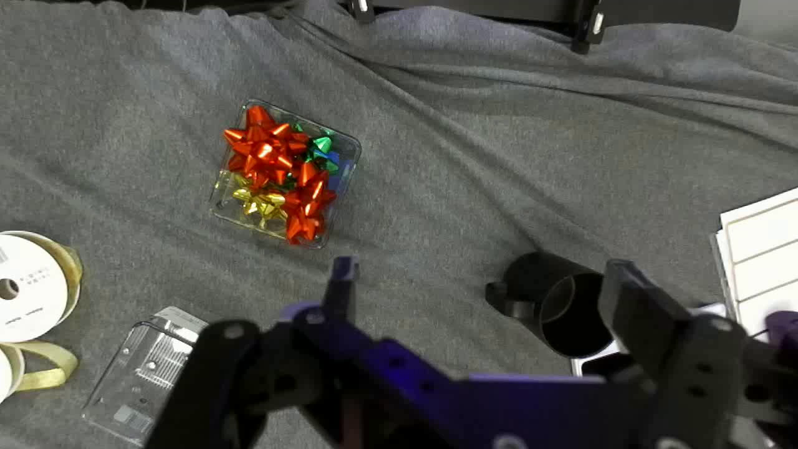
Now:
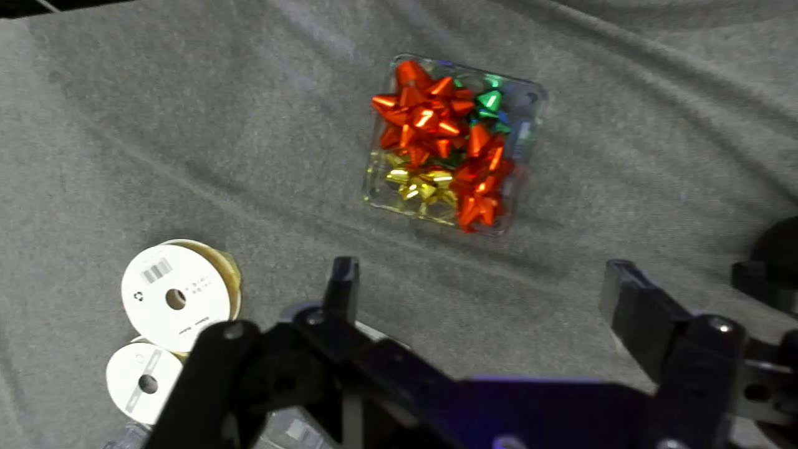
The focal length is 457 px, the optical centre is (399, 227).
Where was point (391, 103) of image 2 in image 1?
[240, 136]
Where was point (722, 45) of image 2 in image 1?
[491, 129]
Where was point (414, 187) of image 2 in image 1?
[254, 204]
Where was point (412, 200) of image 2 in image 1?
[253, 215]
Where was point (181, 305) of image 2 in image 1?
[11, 295]
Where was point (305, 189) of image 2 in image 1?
[159, 195]
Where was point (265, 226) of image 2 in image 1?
[115, 225]
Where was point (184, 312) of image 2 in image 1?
[15, 302]
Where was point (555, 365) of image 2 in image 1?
hidden
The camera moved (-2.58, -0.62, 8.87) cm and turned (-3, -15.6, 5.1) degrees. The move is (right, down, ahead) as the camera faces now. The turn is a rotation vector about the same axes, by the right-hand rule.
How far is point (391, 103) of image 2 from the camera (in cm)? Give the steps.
Same point in image 1: (240, 136)
Lens distortion: small
With the camera's turn undone = (240, 136) rotated by (3, 15.6, -5.1) degrees = (361, 125)
Disparity in x = 361 - 391 = -30 px
Pixels from centre = 361 - 399 = -38 px
Depth = (focal length × move right - pixels from centre × move ahead) / disparity = (457 × (-2.58) - (-38) × 8.87) / (-30) = (-1179.06 - (-337.06)) / (-30) = -842 / (-30) = 28.1 cm
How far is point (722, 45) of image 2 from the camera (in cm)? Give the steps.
Same point in image 1: (491, 129)
Lens distortion: small
With the camera's turn undone = (491, 129) rotated by (3, 15.6, -5.1) degrees = (622, 78)
Disparity in x = 622 - 722 = -100 px
Pixels from centre = 622 - 399 = 223 px
Depth = (focal length × move right - pixels from centre × move ahead) / disparity = (457 × (-2.58) - 223 × 8.87) / (-100) = (-1179.06 - 1978.01) / (-100) = -3157.07 / (-100) = 31.6 cm
